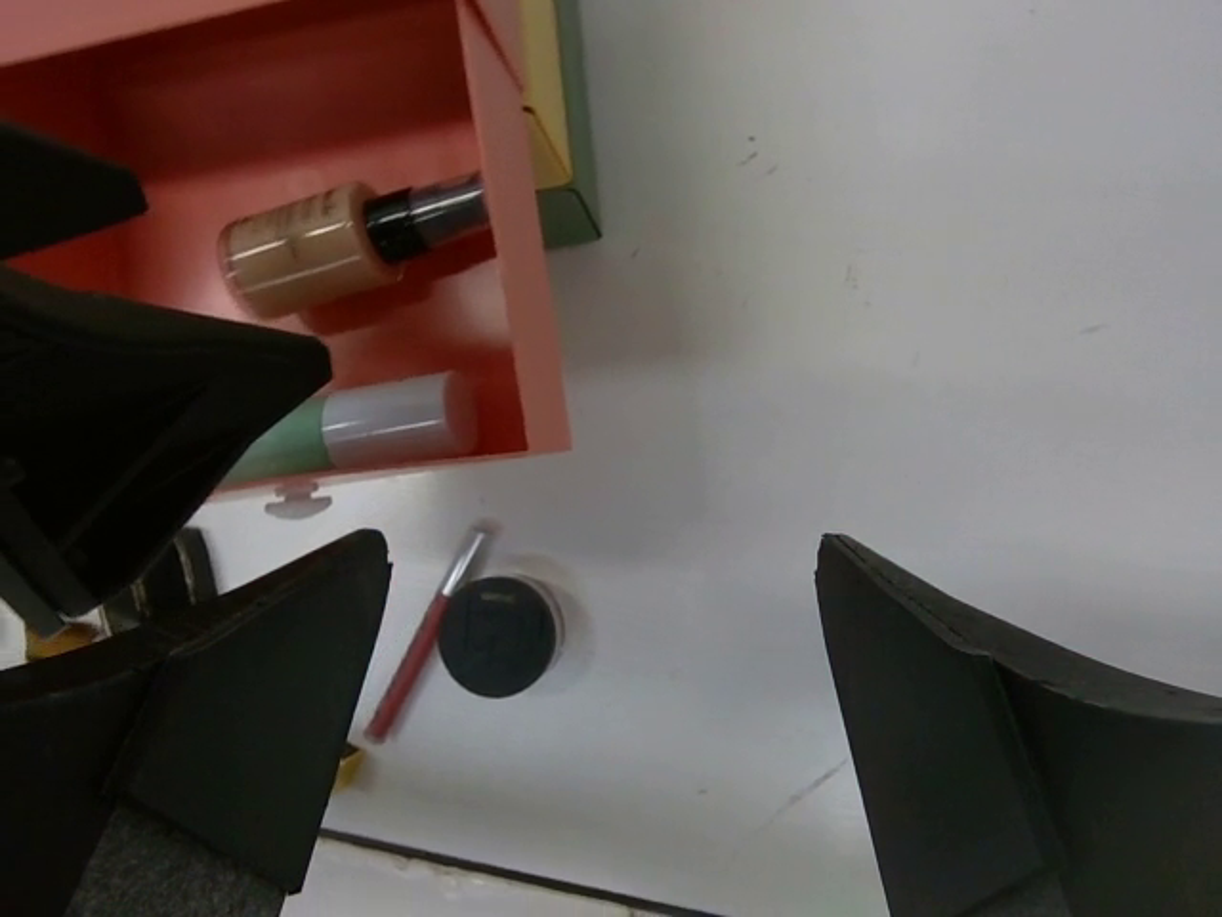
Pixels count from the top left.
If the picture were mirrored top-to-bottom, would the foundation bottle near (337, 243) then sit nearer the top edge than the round compact? Answer: no
If someone said the round compact is farther from the camera than the foundation bottle near (337, 243), would they be right or wrong? Answer: right
To slide the orange drawer near (252, 109) toward the centre of the photo, which side of it should I push, left or right? Answer: left
